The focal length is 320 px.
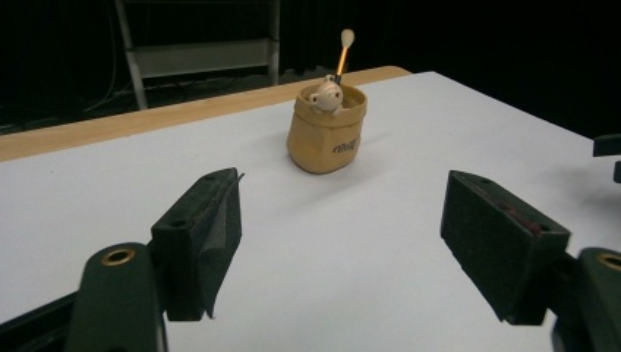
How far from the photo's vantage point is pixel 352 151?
35.9 cm

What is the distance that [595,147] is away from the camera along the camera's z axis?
356mm

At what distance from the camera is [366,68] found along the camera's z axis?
4.825 feet

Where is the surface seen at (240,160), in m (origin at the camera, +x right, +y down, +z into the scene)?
(-0.080, -0.018, 0.365)

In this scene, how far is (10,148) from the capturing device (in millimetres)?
361

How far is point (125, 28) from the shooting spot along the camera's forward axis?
1355 mm

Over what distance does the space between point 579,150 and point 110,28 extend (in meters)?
1.80

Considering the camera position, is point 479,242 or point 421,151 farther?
point 421,151

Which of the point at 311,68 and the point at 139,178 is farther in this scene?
the point at 311,68

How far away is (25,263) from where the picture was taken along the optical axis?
9.23 inches

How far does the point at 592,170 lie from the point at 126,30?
1628 millimetres

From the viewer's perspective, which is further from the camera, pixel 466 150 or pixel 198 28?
pixel 198 28

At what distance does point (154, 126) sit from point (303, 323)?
344 mm

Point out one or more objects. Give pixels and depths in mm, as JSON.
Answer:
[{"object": "stick", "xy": [344, 55], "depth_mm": 371}]

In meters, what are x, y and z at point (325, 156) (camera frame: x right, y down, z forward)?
(0.016, -0.022, 0.339)

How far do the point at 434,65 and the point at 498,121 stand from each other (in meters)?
0.67

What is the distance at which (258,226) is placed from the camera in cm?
28.9

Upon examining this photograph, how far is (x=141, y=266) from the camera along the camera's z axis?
6.3cm
